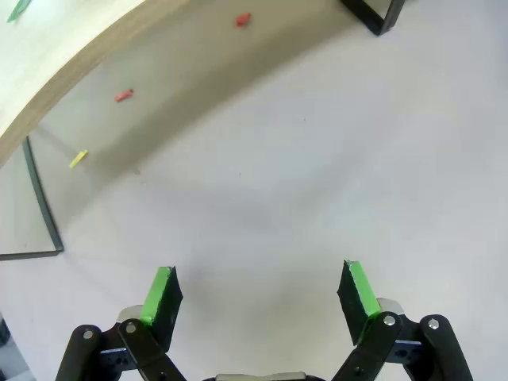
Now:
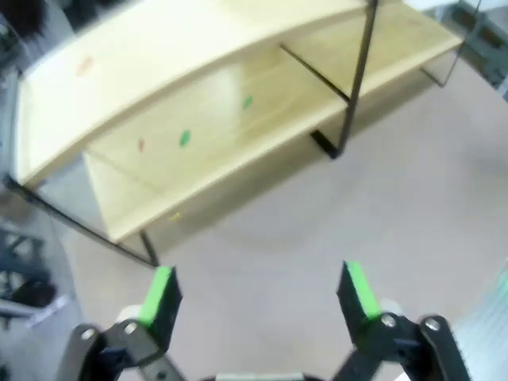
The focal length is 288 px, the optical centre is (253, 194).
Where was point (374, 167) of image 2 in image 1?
[450, 58]
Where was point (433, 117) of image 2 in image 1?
out of view
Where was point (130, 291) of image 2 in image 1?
[37, 288]
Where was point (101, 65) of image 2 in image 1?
out of view
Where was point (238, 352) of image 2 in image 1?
out of view
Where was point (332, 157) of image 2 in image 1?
[374, 32]
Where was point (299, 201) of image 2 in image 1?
[311, 113]
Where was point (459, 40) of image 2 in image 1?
out of view
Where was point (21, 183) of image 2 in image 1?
out of view
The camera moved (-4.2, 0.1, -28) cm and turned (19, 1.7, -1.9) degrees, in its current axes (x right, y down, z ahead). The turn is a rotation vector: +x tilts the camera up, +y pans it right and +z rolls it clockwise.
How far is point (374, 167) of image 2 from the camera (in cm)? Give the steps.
Match in image 1: (450, 58)
Lens distortion: too large to triangulate
Estimated depth ~ 54.5 cm
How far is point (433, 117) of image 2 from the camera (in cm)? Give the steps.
Match in image 1: out of view, so can't triangulate
Estimated depth ~ 58.1 cm
